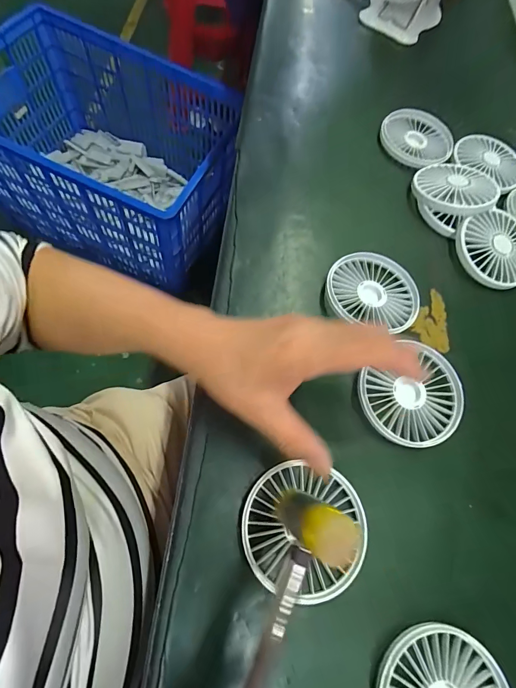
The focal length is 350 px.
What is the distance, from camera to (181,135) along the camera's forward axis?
1.218m

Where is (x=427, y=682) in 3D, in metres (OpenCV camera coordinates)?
(0.110, 0.218, 0.223)

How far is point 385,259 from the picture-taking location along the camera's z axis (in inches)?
13.65

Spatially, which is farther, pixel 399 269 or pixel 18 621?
pixel 399 269

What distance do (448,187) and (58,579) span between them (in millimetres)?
472

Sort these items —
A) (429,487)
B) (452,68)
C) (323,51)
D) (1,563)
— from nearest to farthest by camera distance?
(1,563) → (429,487) → (323,51) → (452,68)

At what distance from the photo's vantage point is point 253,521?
0.249 meters

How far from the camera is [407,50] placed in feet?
1.699

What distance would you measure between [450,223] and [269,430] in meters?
0.316

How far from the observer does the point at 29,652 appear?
0.169 meters

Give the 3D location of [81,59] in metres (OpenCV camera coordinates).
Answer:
(-0.500, -0.807, 0.980)

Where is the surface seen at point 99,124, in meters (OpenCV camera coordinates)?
(-0.550, -0.763, 1.202)

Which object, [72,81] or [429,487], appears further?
[72,81]

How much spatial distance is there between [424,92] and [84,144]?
108.0 cm

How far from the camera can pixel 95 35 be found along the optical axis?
2.961 ft

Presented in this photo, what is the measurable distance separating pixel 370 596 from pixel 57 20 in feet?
4.373

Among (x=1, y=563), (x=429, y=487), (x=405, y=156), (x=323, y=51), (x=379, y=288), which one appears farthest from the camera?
(x=323, y=51)

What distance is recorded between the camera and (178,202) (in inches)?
29.74

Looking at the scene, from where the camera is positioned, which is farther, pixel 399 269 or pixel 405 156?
pixel 405 156

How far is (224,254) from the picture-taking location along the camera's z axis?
1.117 feet

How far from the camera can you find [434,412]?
0.295 meters

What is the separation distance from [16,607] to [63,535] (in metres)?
0.041

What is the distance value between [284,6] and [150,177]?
816mm
